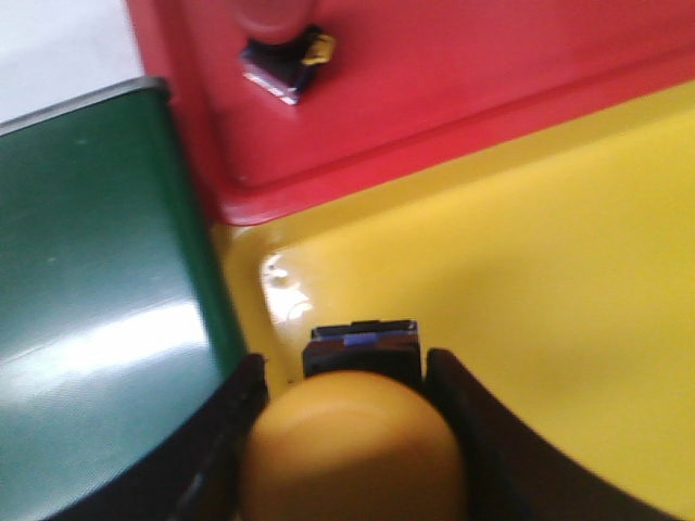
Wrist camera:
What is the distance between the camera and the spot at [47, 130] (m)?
0.216 m

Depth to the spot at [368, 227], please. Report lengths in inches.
11.2 in

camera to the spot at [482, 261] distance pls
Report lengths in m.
0.286 m

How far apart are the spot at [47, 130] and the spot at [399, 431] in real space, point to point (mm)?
199 mm

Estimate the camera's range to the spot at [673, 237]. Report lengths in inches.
11.5 in

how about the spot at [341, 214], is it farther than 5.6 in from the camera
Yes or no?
yes

